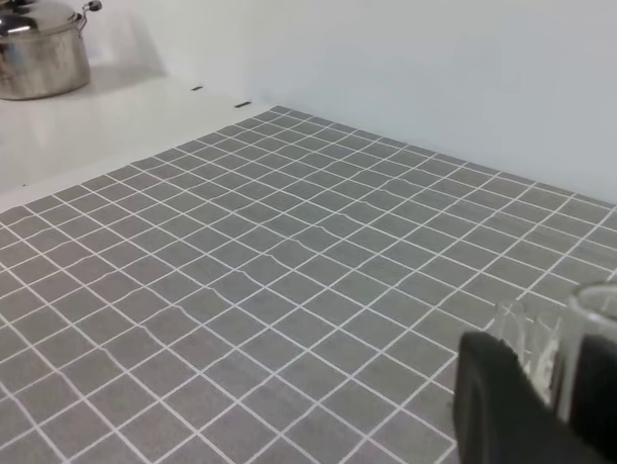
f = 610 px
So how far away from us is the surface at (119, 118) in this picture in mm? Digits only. 1039
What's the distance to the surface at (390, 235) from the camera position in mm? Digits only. 674
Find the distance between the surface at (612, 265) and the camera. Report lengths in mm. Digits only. 610
